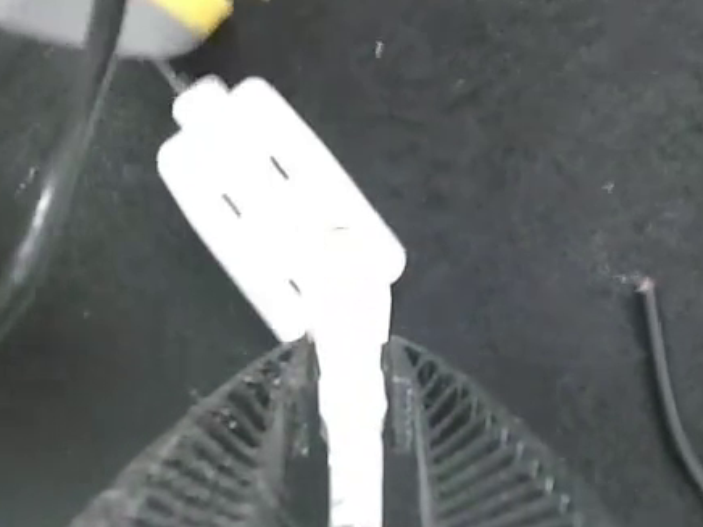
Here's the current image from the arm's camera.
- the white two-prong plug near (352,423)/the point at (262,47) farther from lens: point at (262,47)
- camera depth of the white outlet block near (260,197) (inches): 5.8
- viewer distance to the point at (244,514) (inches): 3.5
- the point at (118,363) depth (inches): 6.5
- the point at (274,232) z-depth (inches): 5.8
